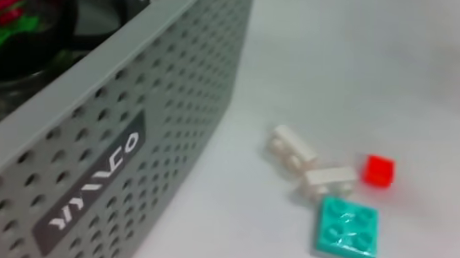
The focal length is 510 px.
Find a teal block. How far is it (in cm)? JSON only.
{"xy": [348, 223], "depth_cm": 28.9}
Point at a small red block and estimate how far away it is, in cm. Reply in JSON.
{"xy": [379, 168], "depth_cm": 31.8}
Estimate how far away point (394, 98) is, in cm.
38.0
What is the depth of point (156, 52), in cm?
18.0
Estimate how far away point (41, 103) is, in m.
0.131
